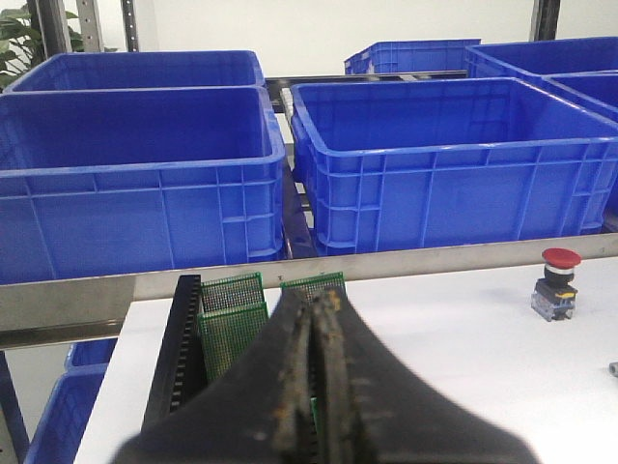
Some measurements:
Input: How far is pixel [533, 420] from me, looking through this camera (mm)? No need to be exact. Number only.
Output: 406
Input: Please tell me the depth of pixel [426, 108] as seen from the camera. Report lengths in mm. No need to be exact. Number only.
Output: 875
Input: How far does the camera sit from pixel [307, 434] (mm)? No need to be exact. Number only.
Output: 84
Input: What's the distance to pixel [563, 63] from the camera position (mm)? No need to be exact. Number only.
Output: 1199
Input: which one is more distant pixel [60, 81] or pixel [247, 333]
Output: pixel [60, 81]
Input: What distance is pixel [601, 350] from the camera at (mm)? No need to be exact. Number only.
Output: 491
